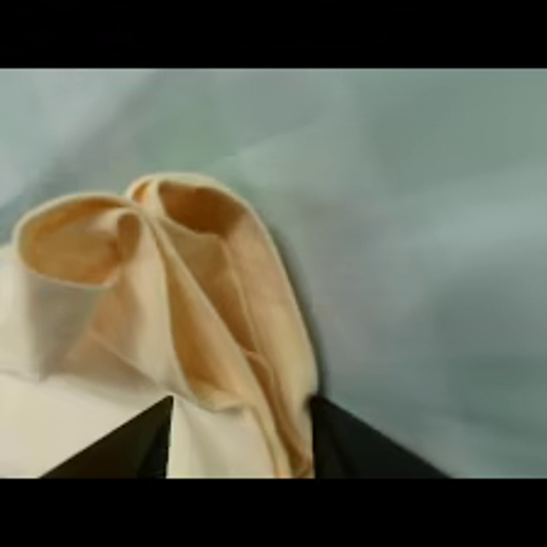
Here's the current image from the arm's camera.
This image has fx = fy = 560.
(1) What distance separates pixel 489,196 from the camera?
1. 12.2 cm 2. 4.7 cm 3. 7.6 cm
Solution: 1. 12.2 cm
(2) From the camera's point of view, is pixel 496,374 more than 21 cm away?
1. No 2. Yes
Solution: 1. No
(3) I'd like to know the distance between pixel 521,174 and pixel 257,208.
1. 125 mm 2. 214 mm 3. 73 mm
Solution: 3. 73 mm
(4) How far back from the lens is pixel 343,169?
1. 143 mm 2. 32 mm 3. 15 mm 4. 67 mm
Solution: 1. 143 mm
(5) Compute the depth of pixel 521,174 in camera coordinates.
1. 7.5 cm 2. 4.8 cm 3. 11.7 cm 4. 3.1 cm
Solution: 3. 11.7 cm
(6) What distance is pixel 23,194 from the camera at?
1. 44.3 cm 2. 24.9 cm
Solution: 2. 24.9 cm
